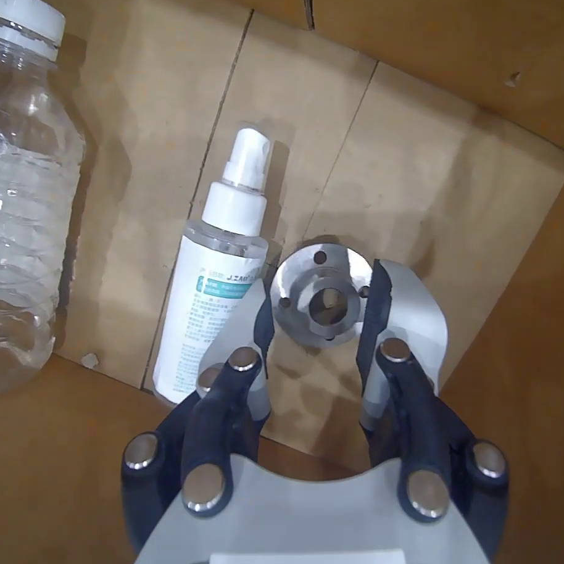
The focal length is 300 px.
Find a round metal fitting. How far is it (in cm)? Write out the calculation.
Position in the image: (321, 285)
Edges: (308, 345), (329, 243)
Apparent size = √((329 − 308)² + (345 − 243)²) = 104 px
Actual size ≈ 5.5 cm
Depth = focal length × actual size ÷ apparent size = 300 × 5.5 ÷ 104 = 15.9 cm
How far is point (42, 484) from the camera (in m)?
0.118
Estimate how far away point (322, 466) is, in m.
0.191
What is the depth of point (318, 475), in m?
0.183
